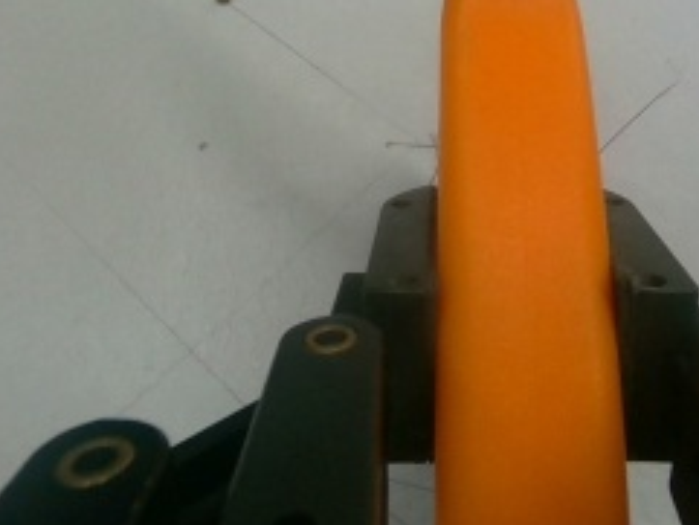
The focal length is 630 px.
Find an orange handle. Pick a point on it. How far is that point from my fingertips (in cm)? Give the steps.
Where the fingertips would meet: at (495, 239), depth: about 11.2 cm
Orange handle: at (529, 451), depth: about 7.2 cm
Ahead = object depth - fingertip depth = 7.2 - 11.2 = -4.0 cm
Right of the fingertips: about 0.1 cm
Down from the fingertips: about 2.2 cm
Distance = sqrt(ahead^2 + right^2 + down^2) = sqrt((-4.0)^2 + 0.1^2 + 2.2^2) = 4.6 cm
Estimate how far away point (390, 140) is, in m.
0.207
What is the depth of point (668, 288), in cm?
7.7
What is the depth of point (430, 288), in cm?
7.9
